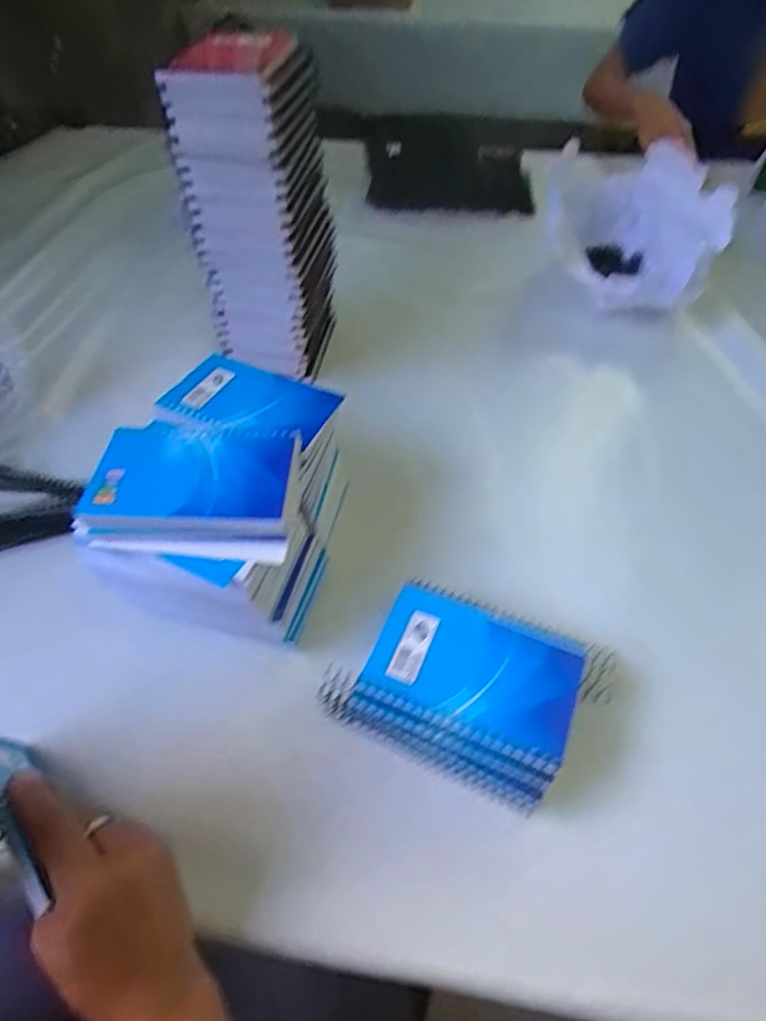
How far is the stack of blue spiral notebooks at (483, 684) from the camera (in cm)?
38.9
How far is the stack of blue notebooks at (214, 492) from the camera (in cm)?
45.2
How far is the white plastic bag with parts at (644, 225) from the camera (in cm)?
74.0
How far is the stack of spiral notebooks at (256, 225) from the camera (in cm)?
56.9
